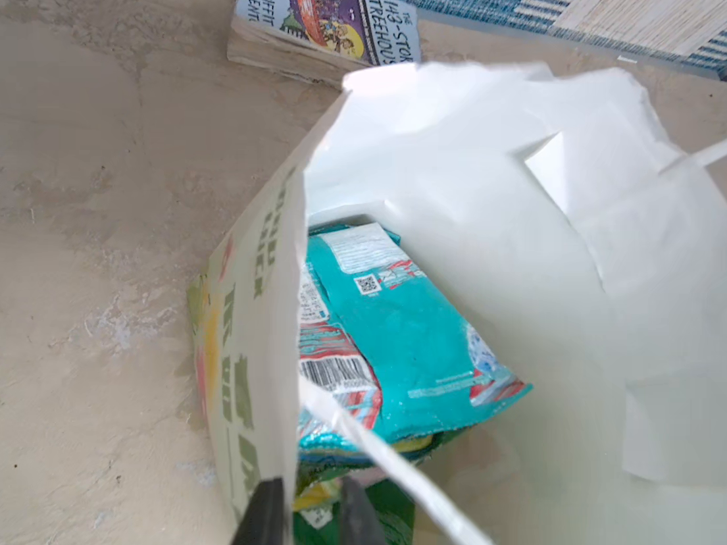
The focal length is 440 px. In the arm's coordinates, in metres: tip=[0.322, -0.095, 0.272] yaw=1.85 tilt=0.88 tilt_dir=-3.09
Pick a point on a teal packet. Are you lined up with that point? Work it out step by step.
Teal packet: pixel (391, 350)
Spot straight below the gripper: (210, 466)
Error right in the image ≈ 0.067 m
Error up in the image ≈ 0.051 m
Image right, in the arm's axes = (cos(yaw), sin(yaw)) = (cos(1.85), sin(1.85)) = (-0.276, 0.961)
Image up, in the arm's axes = (-sin(yaw), cos(yaw)) = (-0.961, -0.276)
Move = error right * image right + error up * image up = 0.067 * (-0.276, 0.961) + 0.051 * (-0.961, -0.276) = (-0.068, 0.050) m
New position = tip + move = (0.322, -0.095) + (-0.068, 0.050) = (0.254, -0.045) m
Length of the move = sqrt((-0.068)^2 + 0.050^2) = 0.084 m
Lined up (within 0.02 m)? 0.084 >= 0.02, so no
